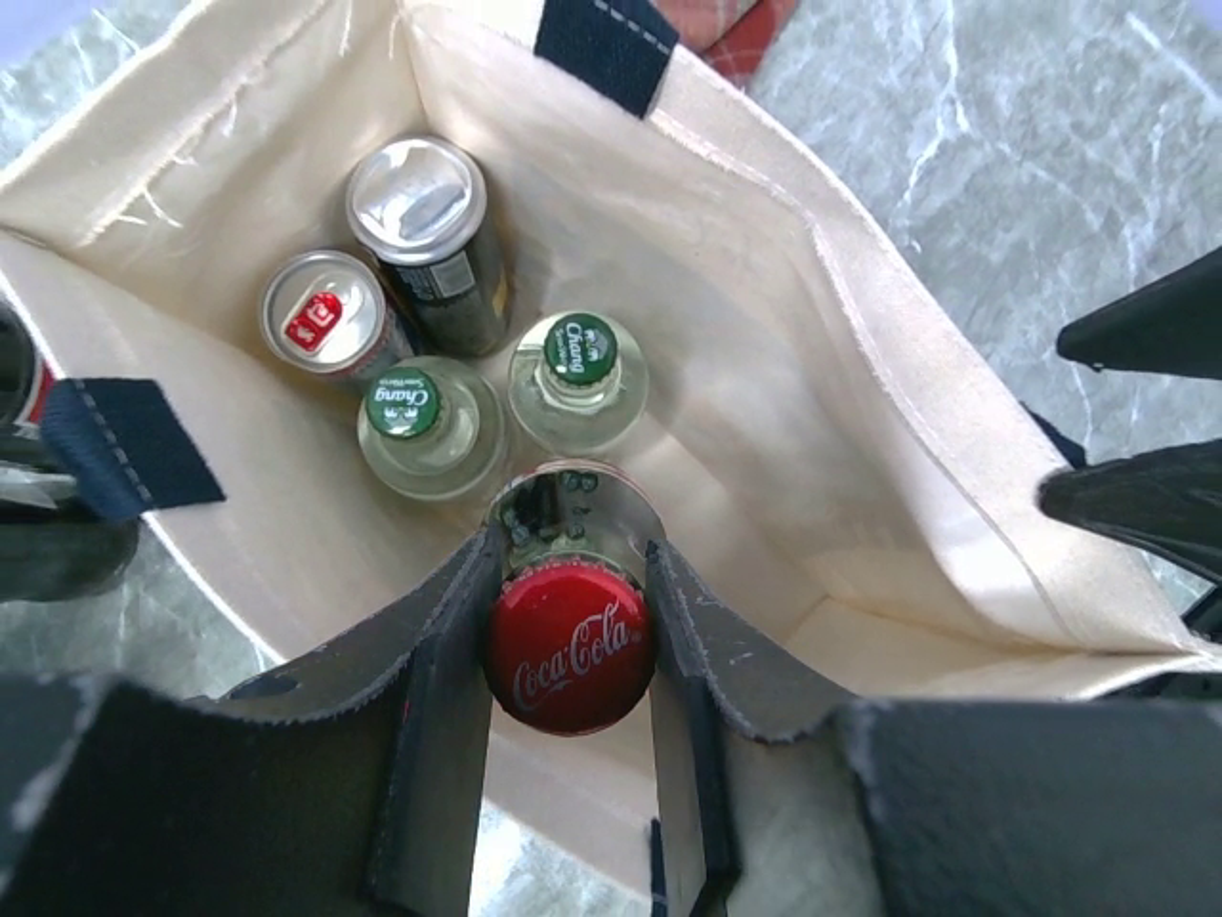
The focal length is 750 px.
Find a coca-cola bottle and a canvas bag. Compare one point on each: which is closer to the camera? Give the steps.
Coca-cola bottle: at (569, 631), depth ≈ 9.5 cm
Canvas bag: at (842, 467), depth ≈ 31.7 cm
Comparison: 9.5 < 31.7
Answer: coca-cola bottle
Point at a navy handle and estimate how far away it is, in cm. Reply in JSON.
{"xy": [608, 42], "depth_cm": 20.0}
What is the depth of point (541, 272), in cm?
39.3
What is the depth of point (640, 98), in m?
0.212
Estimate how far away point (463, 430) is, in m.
0.305
